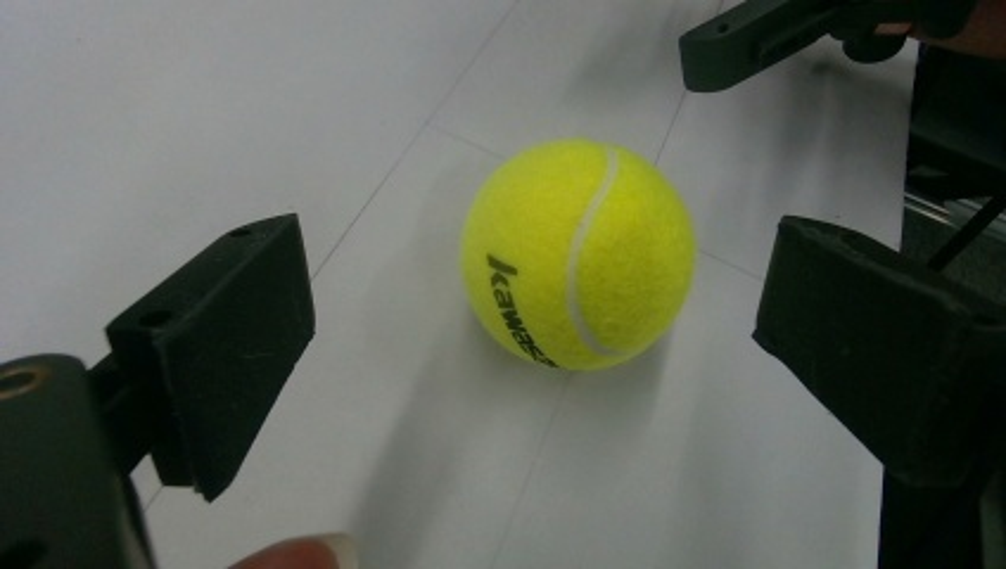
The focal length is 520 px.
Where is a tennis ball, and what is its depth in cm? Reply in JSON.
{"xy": [577, 240], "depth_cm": 12.4}
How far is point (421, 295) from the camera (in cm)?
17.8
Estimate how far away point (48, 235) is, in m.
0.167
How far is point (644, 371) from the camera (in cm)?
17.8
